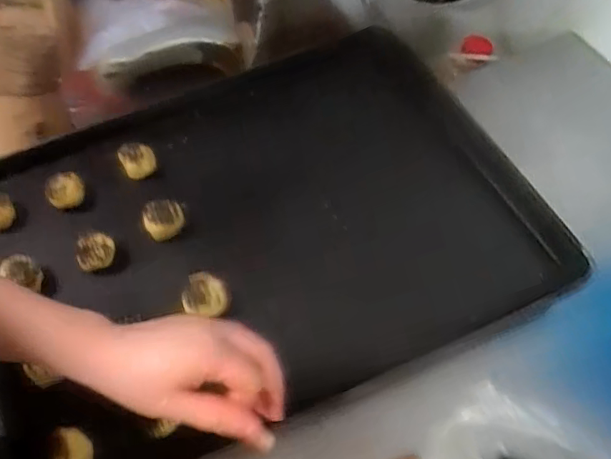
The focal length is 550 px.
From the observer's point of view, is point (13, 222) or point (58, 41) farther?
point (58, 41)

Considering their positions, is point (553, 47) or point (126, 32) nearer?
point (553, 47)

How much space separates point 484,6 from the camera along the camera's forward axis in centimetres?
97.2

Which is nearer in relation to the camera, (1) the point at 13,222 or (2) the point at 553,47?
(1) the point at 13,222

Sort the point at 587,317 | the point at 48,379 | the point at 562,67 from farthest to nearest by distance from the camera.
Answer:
the point at 562,67, the point at 587,317, the point at 48,379

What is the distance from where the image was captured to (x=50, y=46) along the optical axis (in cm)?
105.2

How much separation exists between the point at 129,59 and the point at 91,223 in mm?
614

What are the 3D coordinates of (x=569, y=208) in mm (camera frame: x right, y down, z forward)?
(356, -28, 851)

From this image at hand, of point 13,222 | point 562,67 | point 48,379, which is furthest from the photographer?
point 562,67

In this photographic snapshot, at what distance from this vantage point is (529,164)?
2.848 ft

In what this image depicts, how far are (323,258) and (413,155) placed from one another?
163 millimetres

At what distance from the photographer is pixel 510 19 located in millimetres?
970

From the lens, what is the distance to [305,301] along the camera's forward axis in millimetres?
705

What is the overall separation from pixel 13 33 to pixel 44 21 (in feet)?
0.26

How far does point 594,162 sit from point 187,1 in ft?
2.32

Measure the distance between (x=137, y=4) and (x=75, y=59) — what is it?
186 mm

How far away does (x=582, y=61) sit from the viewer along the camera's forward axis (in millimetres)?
827

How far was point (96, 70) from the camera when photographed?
1.08m

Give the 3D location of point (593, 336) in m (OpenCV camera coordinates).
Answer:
(0.298, 0.115, 0.653)

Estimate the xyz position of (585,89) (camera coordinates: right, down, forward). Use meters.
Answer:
(0.367, -0.189, 0.835)

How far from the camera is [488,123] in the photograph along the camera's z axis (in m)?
0.87

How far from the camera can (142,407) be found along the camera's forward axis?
1.145ft

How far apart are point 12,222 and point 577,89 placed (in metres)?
0.76
